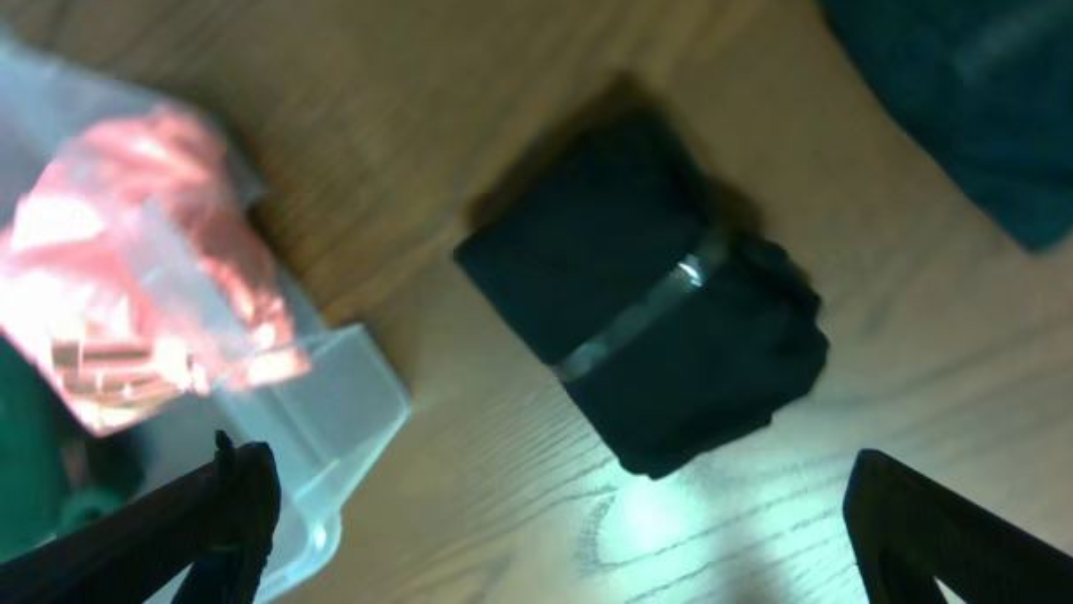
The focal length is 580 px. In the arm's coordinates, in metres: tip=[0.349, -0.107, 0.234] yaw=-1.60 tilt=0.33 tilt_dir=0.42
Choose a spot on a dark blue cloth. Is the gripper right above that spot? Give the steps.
Dark blue cloth: pixel (957, 73)
Going straight down, the gripper lands at: (621, 301)
Offset right in the picture ≈ 0.153 m
Offset up in the picture ≈ 0.110 m
Picture right, in the arm's axes = (cos(yaw), sin(yaw)) = (cos(-1.60), sin(-1.60)) = (-0.029, -1.000)
Picture up, in the arm's axes = (-sin(yaw), cos(yaw)) = (1.000, -0.029)
Move = offset right × picture right + offset up × picture up = 0.153 × (-0.029, -1.000) + 0.110 × (1.000, -0.029) = (0.106, -0.156) m
Target = tip + move = (0.349, -0.107) + (0.106, -0.156) = (0.455, -0.263) m
Distance to move = √(0.106² + (-0.156)²) = 0.189 m
Lined up (within 0.02 m)? 0.189 ≥ 0.02, so no
